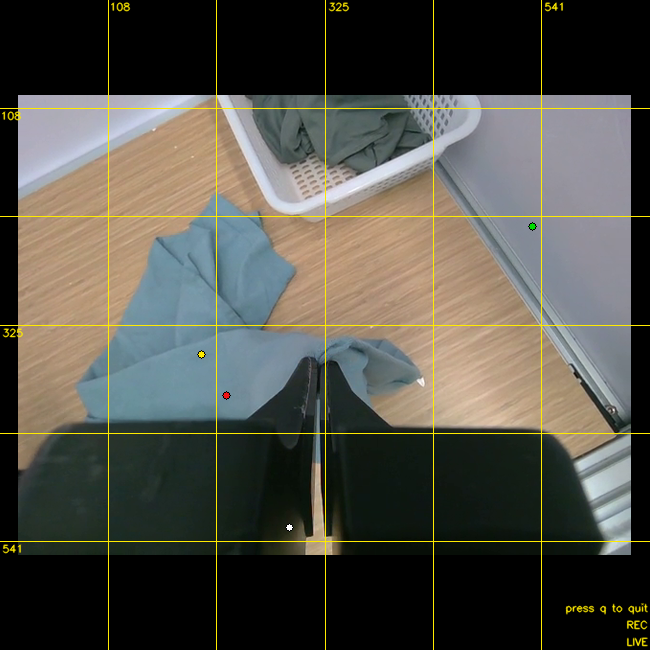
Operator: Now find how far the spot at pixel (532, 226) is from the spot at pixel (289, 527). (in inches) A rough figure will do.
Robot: 19 in
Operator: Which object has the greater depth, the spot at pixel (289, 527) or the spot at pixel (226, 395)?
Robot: The spot at pixel (226, 395) is more distant.
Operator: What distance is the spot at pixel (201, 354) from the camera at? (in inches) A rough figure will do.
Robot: Its depth is about 18 in.
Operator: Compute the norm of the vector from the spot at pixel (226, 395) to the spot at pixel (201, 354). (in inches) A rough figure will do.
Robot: Best guess: 2 in.
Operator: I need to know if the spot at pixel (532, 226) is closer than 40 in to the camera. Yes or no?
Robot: yes
